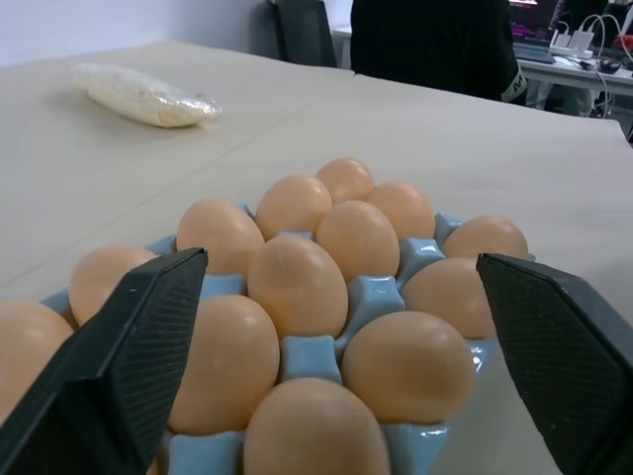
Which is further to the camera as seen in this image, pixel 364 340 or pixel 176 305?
pixel 364 340

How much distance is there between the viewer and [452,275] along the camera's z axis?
0.17 meters

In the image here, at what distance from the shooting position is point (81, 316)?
141 millimetres

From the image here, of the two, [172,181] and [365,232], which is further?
[172,181]

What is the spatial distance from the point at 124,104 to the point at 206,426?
39.2 cm

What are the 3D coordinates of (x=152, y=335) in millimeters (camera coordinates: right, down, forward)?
(-28, 17, 67)

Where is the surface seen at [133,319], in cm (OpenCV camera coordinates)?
(-2.9, 1.3, 6.3)

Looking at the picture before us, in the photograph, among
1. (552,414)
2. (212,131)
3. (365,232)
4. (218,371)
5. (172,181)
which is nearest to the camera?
(552,414)

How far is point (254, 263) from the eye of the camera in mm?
162

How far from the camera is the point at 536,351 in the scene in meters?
0.08

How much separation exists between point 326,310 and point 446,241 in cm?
9.5

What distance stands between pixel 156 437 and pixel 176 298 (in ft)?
0.08

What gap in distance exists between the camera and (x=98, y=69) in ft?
1.46

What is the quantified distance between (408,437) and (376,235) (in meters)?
0.09

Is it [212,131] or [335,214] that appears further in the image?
[212,131]

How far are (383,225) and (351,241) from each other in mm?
19

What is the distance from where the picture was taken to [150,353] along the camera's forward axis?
67 mm

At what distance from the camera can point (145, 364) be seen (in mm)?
65

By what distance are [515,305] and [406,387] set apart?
54 mm

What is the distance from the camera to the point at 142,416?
0.210ft

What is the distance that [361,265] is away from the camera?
0.18 m

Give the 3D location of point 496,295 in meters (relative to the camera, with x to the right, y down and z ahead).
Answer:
(0.044, 0.014, 0.093)

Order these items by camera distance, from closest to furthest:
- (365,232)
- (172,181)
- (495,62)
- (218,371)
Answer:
(218,371) → (365,232) → (172,181) → (495,62)
